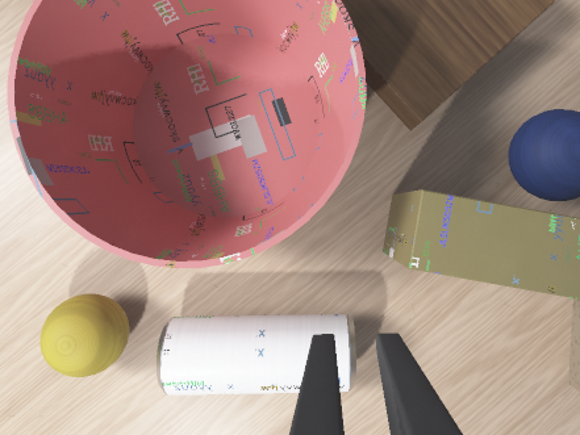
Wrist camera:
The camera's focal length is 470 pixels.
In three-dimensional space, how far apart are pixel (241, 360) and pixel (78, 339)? 107 millimetres.
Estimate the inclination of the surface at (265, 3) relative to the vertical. 13 degrees.
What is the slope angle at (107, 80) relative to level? 76 degrees.
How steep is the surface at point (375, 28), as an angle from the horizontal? 0 degrees.
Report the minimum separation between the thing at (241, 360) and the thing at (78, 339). 28 millimetres.
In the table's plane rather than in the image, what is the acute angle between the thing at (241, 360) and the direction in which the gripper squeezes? 0 degrees.
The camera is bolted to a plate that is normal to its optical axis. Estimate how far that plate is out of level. 3 degrees.
